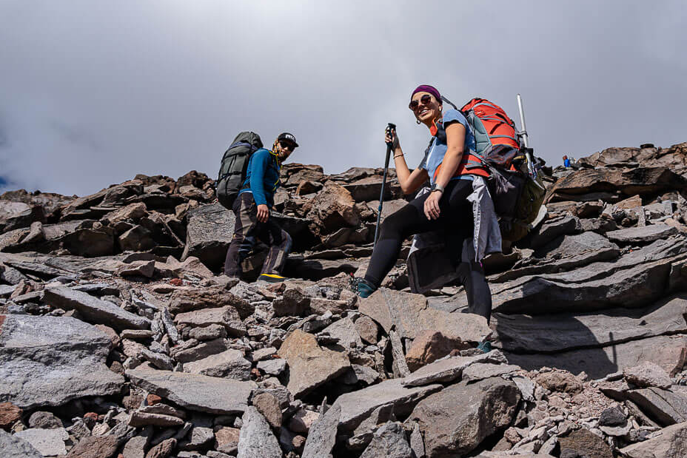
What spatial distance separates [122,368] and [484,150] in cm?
432

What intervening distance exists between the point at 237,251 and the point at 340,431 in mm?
6926

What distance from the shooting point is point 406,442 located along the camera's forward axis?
4.10 m

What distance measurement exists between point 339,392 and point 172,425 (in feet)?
4.91

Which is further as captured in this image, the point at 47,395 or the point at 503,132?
the point at 503,132

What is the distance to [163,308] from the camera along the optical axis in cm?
705

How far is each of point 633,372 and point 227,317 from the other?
14.6ft

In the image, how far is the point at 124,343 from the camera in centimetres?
595

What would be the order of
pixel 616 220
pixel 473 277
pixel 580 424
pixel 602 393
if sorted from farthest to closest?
pixel 616 220, pixel 473 277, pixel 602 393, pixel 580 424

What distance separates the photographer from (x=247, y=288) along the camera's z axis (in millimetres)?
8882

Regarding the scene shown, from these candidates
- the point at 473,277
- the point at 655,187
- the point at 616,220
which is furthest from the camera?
the point at 655,187

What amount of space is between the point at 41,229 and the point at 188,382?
9976 millimetres

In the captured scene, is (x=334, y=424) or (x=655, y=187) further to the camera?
(x=655, y=187)

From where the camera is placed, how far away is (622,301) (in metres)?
8.25

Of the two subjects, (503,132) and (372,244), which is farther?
(372,244)

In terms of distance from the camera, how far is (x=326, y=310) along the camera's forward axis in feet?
24.1

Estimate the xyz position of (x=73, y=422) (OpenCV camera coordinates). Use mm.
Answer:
(-2040, 1462, 4706)

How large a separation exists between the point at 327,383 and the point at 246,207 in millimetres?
6213

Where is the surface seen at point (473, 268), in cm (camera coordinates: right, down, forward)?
(146, 44, 606)

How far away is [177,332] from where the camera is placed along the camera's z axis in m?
6.37

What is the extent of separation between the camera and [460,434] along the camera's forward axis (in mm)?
4112

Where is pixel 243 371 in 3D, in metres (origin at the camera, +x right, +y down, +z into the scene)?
(-0.91, 1.31, 5.47)

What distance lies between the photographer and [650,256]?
8.99 m
